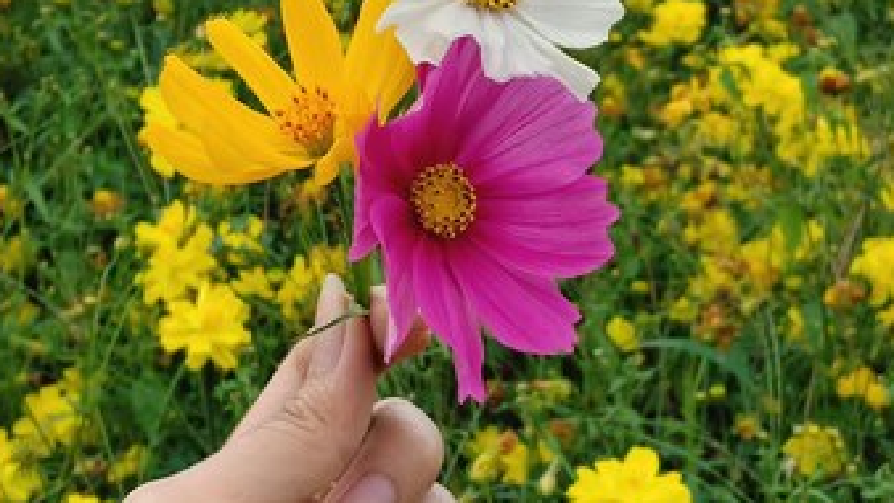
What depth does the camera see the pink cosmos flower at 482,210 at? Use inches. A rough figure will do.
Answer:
22in.
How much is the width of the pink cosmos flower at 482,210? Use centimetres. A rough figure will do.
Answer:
8cm.
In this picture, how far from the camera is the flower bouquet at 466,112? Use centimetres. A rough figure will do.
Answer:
53cm.
